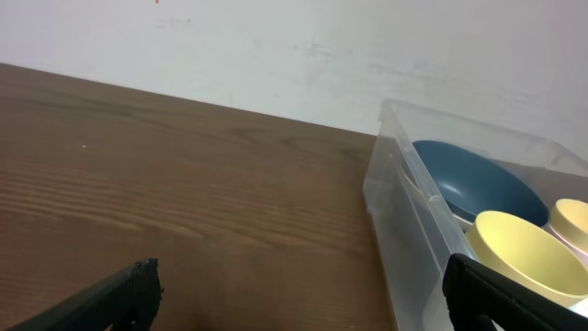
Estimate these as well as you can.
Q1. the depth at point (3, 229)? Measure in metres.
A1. 0.264 metres

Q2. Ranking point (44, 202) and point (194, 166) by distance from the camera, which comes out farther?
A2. point (194, 166)

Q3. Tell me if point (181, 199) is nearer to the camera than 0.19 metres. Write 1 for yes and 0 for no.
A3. 0

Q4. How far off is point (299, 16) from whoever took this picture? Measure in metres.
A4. 0.500 metres

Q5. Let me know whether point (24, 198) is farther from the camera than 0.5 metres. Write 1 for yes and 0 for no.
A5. 0

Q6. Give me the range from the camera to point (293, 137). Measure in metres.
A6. 0.542 metres

